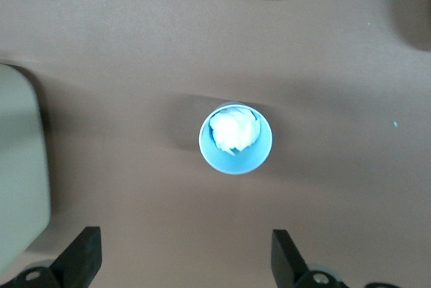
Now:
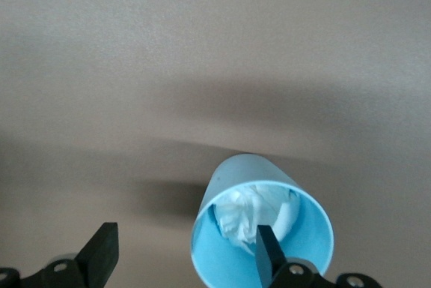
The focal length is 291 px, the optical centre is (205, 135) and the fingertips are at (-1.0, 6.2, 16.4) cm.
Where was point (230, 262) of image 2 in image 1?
[222, 158]
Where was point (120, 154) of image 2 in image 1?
[155, 103]
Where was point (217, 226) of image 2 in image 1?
[214, 141]
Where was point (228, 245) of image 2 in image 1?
[220, 151]
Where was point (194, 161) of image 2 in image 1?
[200, 106]
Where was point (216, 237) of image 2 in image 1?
[214, 147]
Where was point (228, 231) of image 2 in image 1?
[220, 143]
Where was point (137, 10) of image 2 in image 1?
[166, 15]
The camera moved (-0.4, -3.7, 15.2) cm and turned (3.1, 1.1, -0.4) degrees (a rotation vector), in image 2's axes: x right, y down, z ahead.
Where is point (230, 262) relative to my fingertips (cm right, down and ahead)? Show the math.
Match in image 1: (222, 158)
Lens distortion: small
With the camera's turn undone = (222, 158) rotated by (-3.1, -1.1, 0.4) degrees = (216, 174)
Shift in y = 174 - 262 = -88 px
Pixels from centre = 174 - 135 = 39 px
Depth = (focal length × move down - pixels from centre × move ahead) / shift = (291 × (-3.7) - 39 × 15.2) / (-88) = (-1076.7 - 592.8) / (-88) = -1669.5 / (-88) = 19.0 cm
Right of the camera = (x - centre x) × depth / focal length = (230 - 205) × 19.0 / 291 = 1.6 cm
Down from the camera = (y - centre y) × depth / focal length = (262 - 135) × 19.0 / 291 = 8.3 cm
Offset = (right, down, depth) - fingertips = (1.6, 8.3, 19.0) - (-1.0, 6.2, 16.4) = (2.6, 2.1, 2.6) cm
Would the fingertips close on that exact spot? no
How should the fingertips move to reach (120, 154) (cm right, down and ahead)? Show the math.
Match in image 1: (155, 103)
Lens distortion: small
With the camera's turn undone = (155, 103) rotated by (-3.1, -1.1, 0.4) degrees = (150, 118)
Shift in y = 118 - 154 = -36 px
Pixels from centre = 118 - 135 = -17 px
Depth = (focal length × move down - pixels from centre × move ahead) / shift = (291 × (-3.7) - (-17) × 15.2) / (-36) = (-1076.7 - (-258.4)) / (-36) = -818.3 / (-36) = 22.7 cm
Right of the camera = (x - centre x) × depth / focal length = (120 - 205) × 22.7 / 291 = -6.6 cm
Down from the camera = (y - centre y) × depth / focal length = (154 - 135) × 22.7 / 291 = 1.5 cm
Offset = (right, down, depth) - fingertips = (-6.6, 1.5, 22.7) - (-1.0, 6.2, 16.4) = (-5.6, -4.7, 6.3) cm
Would the fingertips close on that exact spot? no
